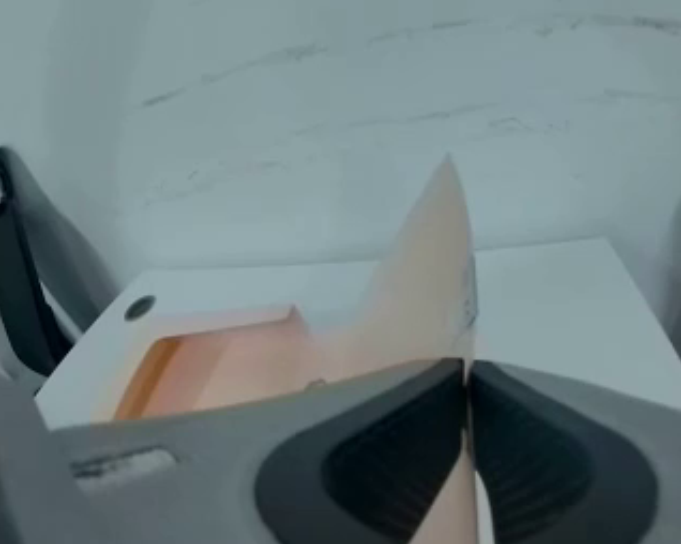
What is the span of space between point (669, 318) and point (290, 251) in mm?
762

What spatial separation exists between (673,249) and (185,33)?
33.53 inches

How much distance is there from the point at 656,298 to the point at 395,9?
2.205 ft

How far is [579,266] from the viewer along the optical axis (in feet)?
1.152

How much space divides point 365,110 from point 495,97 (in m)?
0.170

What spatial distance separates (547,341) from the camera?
304 mm

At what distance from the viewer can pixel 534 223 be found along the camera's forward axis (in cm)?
40.8

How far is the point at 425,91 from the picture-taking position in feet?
1.133

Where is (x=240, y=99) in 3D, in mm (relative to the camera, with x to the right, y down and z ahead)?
(-155, -231, 437)

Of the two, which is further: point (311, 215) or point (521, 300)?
point (311, 215)

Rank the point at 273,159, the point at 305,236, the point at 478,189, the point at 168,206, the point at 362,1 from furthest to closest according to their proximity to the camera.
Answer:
1. the point at 168,206
2. the point at 305,236
3. the point at 273,159
4. the point at 478,189
5. the point at 362,1

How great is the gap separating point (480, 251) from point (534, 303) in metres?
0.127

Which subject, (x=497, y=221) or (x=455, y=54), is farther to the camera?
(x=497, y=221)

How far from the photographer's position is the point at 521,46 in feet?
0.883

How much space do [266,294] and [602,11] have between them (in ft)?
2.005

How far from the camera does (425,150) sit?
395 mm

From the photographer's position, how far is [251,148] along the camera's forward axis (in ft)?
1.577

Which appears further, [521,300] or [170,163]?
[170,163]

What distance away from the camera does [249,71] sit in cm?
40.6

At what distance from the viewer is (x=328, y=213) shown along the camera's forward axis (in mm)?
506

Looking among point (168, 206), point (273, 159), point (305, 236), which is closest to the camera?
point (273, 159)

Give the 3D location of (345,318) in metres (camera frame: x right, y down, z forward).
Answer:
(0.006, 0.061, 0.452)

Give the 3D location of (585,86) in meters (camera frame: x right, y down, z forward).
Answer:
(0.283, -0.220, 0.266)
